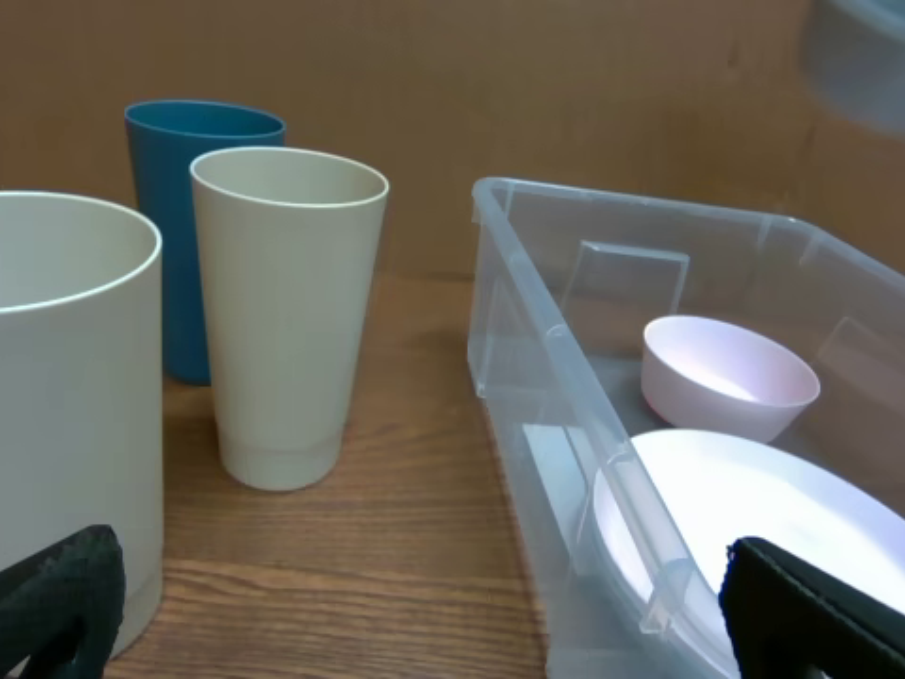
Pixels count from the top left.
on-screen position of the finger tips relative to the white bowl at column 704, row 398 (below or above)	Below.
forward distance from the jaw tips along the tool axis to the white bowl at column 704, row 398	10.8 in.
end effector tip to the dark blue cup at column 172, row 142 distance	11.4 in.
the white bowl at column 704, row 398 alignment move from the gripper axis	Right by 7.2 in, down by 5.5 in.
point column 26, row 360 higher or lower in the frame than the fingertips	Higher.
